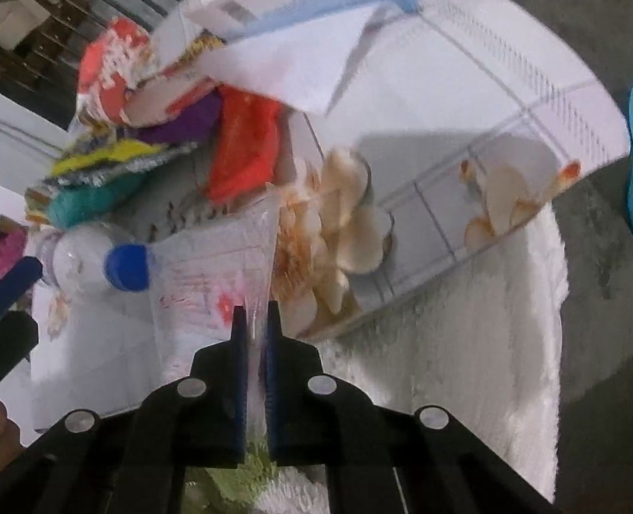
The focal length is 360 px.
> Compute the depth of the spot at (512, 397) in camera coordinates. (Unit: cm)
From where the picture was taken, the spot at (512, 397) is about 14.4 centimetres away.
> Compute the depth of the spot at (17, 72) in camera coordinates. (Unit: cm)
From the lens, the spot at (17, 72) is about 142.3 centimetres away.
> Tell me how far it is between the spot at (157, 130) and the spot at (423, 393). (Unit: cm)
Taking depth into account, the spot at (157, 130) and the spot at (423, 393) are 23.1 centimetres apart.
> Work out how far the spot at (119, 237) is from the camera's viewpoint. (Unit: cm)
From the viewpoint of this photo, the spot at (119, 237) is 23.9 centimetres away.
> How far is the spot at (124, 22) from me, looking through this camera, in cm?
Measured from the camera, the spot at (124, 22) is 20.8 centimetres away.
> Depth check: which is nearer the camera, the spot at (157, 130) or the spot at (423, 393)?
Of the spot at (157, 130) and the spot at (423, 393), the lower depth value goes to the spot at (423, 393).
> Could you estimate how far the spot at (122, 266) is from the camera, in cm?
The distance between the lens and the spot at (122, 266) is 19.3 centimetres.
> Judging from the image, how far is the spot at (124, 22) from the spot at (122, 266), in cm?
The 3D distance between the spot at (124, 22) and the spot at (122, 266) comes to 19.2 centimetres.
